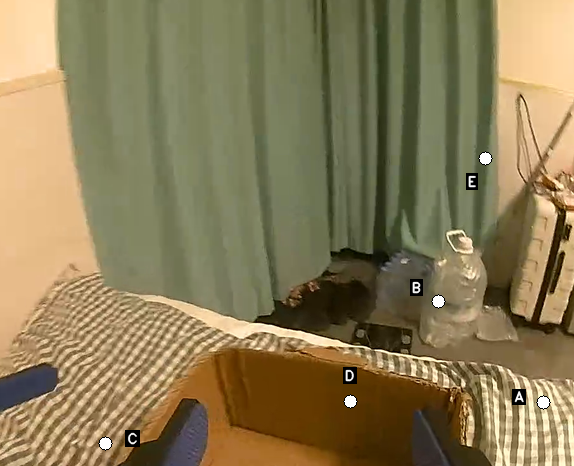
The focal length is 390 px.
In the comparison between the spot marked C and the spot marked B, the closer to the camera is the spot marked C.
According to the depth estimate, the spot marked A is 0.40 metres from the camera.
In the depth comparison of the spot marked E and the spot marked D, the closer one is the spot marked D.
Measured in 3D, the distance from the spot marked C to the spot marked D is 0.34 metres.
